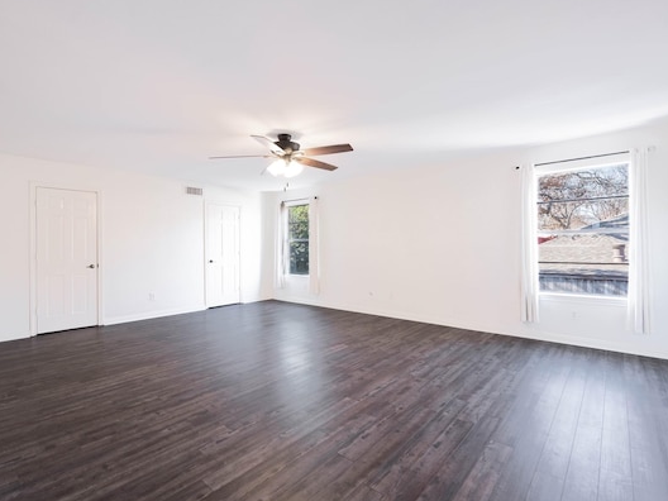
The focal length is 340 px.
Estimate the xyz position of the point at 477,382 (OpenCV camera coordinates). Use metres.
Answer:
(1.32, 1.22, 3.26)

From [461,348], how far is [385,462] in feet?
8.37

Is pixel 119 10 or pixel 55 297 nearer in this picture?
pixel 119 10

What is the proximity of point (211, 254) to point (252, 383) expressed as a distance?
169 inches

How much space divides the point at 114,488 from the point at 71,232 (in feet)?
15.1

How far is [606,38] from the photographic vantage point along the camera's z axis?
2.15 metres

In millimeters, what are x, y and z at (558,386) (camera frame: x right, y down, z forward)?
(2024, 1229, 3218)

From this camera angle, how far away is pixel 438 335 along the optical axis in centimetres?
486

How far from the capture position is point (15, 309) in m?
4.52

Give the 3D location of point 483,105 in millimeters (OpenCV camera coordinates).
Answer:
(1346, -1313, 3140)

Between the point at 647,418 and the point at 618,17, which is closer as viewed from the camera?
the point at 618,17

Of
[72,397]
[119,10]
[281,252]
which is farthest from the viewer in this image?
[281,252]

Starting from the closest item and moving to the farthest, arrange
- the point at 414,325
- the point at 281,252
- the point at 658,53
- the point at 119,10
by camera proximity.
the point at 119,10
the point at 658,53
the point at 414,325
the point at 281,252

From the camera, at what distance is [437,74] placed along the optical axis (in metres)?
2.52

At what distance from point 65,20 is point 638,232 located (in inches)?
213

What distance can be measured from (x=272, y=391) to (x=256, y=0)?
2.84 m

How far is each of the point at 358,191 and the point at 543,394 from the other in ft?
14.6

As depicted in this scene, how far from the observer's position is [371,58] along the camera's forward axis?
2.28m

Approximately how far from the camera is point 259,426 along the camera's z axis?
2431mm

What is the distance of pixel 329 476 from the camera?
193 centimetres

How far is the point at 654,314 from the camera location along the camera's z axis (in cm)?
394

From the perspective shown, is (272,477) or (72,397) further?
(72,397)

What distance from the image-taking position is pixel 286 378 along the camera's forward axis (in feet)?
10.8
